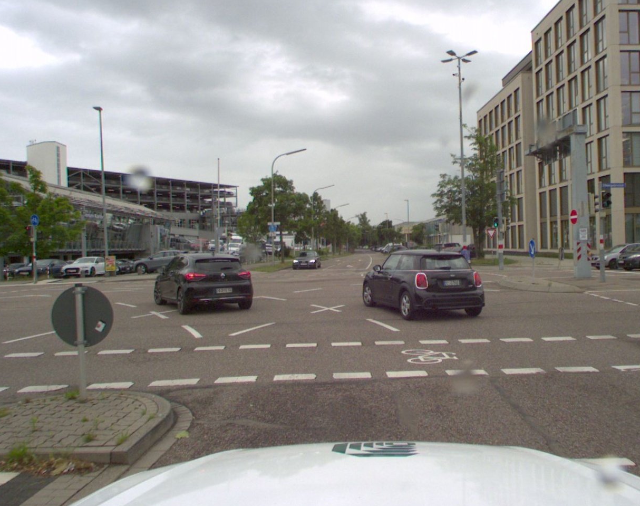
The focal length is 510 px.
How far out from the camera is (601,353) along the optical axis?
6879mm

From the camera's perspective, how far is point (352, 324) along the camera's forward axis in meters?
9.90

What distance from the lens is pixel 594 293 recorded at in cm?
1393

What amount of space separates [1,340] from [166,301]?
194 inches

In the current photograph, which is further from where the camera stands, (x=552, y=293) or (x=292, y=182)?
(x=292, y=182)

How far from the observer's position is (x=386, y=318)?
1044cm

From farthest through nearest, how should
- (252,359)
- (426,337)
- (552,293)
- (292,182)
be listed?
1. (292,182)
2. (552,293)
3. (426,337)
4. (252,359)

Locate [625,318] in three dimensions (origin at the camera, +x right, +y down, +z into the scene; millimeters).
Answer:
(6011, 1276, 9524)

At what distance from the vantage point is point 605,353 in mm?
6871

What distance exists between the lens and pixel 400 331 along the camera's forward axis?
9.03m

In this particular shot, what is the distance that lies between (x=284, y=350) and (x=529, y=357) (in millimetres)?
3485

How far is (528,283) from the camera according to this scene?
52.2 feet

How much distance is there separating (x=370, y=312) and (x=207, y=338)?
411 cm

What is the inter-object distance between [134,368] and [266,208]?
36.8m

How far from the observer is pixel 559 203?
2089 inches

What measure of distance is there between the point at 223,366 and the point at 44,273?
30044mm

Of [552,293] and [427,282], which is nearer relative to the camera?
[427,282]

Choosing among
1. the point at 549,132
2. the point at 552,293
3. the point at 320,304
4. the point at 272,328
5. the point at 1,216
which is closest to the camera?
the point at 272,328

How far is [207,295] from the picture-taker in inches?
467

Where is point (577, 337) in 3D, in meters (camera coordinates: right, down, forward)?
(4.24, 1.37, 8.03)

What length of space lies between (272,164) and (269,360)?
35531 millimetres

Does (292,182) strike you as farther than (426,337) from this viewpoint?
Yes

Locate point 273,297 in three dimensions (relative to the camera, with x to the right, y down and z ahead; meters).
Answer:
(-1.32, 1.32, 15.43)
